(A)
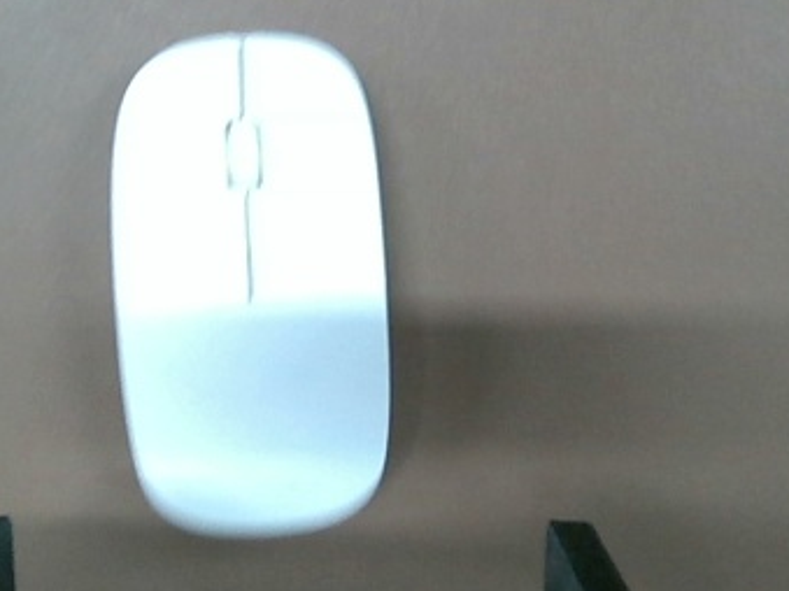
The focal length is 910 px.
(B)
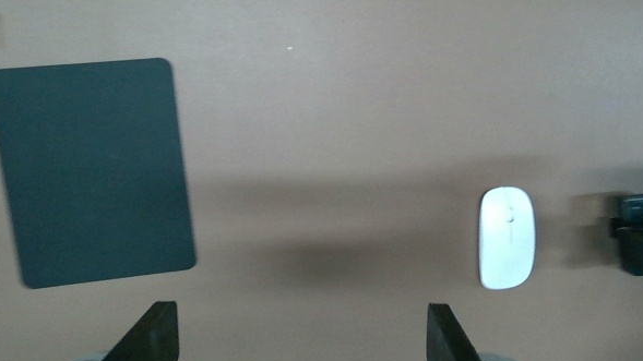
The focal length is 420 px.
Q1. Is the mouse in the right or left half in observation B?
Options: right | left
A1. right

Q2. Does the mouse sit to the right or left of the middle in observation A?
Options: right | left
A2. left

